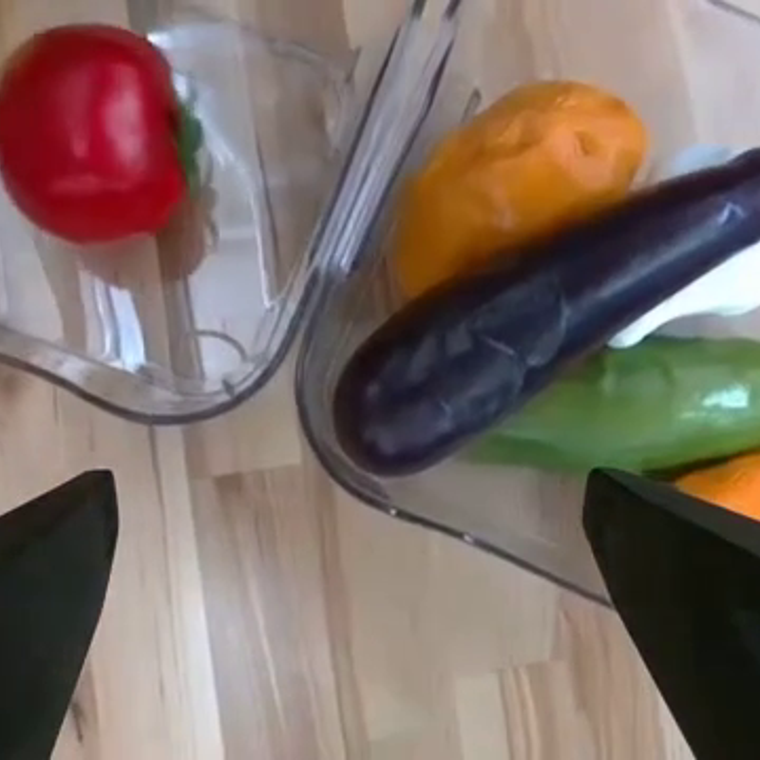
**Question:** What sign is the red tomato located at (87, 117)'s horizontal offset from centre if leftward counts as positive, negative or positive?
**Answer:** Positive.

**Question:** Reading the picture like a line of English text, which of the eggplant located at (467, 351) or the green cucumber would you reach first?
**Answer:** The eggplant.

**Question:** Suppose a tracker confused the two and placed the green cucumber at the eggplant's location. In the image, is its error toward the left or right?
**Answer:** Left.

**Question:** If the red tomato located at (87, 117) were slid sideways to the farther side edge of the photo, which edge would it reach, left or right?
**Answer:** Right.

